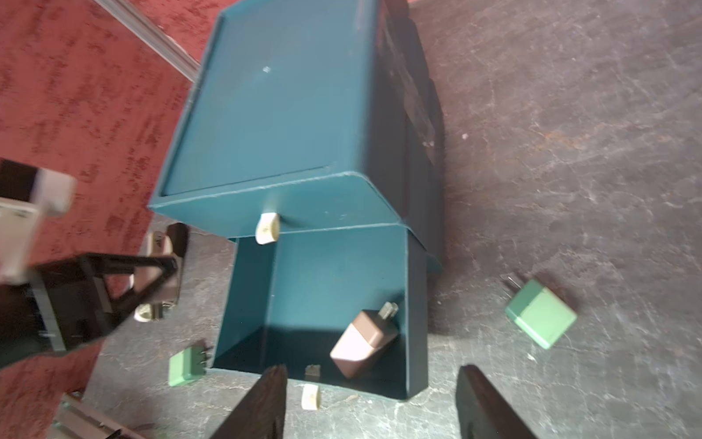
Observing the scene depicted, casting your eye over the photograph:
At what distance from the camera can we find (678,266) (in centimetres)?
24.2

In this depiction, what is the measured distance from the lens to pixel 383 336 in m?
0.23

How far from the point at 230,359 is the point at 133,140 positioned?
63.9 centimetres

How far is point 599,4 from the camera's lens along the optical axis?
1.154 ft

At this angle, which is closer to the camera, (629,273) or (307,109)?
(307,109)

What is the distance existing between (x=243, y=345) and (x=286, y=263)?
0.09 meters

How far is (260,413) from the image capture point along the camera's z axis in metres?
0.08

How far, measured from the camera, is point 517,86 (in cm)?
36.9

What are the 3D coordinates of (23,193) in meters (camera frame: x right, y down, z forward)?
(-0.253, -0.019, 0.243)

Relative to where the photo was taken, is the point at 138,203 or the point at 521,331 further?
the point at 138,203

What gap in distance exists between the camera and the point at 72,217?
61.3cm

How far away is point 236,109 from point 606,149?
36.4 centimetres

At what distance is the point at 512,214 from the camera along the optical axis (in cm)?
32.1

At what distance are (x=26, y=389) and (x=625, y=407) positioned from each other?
0.87 m

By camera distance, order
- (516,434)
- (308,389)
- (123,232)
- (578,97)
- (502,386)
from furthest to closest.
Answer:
(123,232)
(578,97)
(502,386)
(308,389)
(516,434)

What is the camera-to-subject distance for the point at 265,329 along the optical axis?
0.33 metres

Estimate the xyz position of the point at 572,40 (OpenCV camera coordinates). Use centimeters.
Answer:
(27.8, -20.9, 35.3)

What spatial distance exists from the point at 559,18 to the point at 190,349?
664mm

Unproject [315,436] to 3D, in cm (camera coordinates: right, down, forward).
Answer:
(-3.9, 23.0, 34.3)

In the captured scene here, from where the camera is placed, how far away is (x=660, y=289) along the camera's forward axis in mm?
242

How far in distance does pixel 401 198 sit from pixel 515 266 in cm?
17.7

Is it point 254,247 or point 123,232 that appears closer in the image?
point 254,247

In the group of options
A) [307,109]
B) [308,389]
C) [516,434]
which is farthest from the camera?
[308,389]
